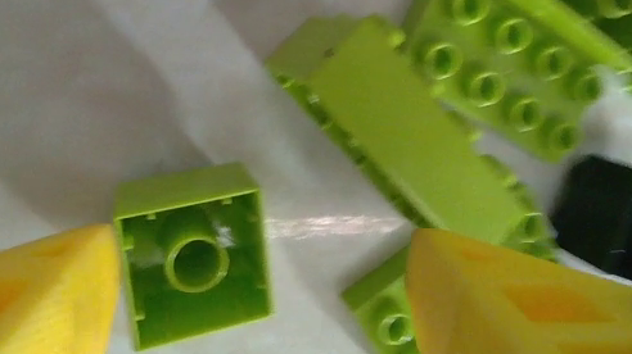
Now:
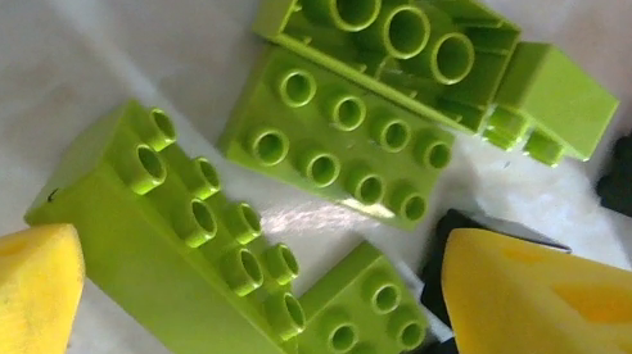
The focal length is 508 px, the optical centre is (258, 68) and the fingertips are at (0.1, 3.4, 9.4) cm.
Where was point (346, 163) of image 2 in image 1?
[504, 86]
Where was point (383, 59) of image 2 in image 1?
out of view
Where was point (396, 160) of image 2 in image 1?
[549, 90]
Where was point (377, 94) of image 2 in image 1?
[542, 20]
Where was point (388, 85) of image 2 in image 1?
[559, 9]
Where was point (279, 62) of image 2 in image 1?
out of view
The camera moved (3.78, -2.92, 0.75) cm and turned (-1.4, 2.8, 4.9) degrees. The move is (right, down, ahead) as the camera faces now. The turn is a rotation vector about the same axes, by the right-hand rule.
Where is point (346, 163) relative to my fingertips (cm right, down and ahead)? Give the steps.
Match in image 1: (504, 86)
Lens distortion: small
Without the rotation = (504, 86) rotated by (1.4, -2.8, -4.9) degrees = (474, 54)
Shift in x = 474 − 346 = 128 px
Pixels from centre = 474 − 258 = 216 px
Depth = (focal length × move right − pixels from centre × move ahead) ÷ shift = (508 × 3.78 − 216 × 0.75) ÷ 128 = (1920.24 − 162) ÷ 128 = 1758.24 ÷ 128 = 13.7 cm
Right of the camera = (x − centre x) × depth ÷ focal length = (346 − 258) × 13.7 ÷ 508 = 2.4 cm
Down from the camera = (y − centre y) × depth ÷ focal length = (163 − 68) × 13.7 ÷ 508 = 2.6 cm
Offset = (right, down, depth) − fingertips = (2.4, 2.6, 13.7) − (0.1, 3.4, 9.4) = (2.3, -0.8, 4.3) cm
Would the fingertips close on that exact spot? no
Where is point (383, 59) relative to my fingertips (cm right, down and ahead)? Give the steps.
Match in image 1: out of view, so can't triangulate
Depth by eye ≈ 12.5 cm
Right of the camera = (x − centre x) × depth ÷ focal length = (383 − 258) × 12.5 ÷ 508 = 3.1 cm
Down from the camera = (y − centre y) × depth ÷ focal length = (59 − 68) × 12.5 ÷ 508 = -0.2 cm
Offset = (right, down, depth) − fingertips = (3.1, -0.2, 12.5) − (0.1, 3.4, 9.4) = (3.0, -3.6, 3.1) cm
Would the fingertips close on that exact spot? no
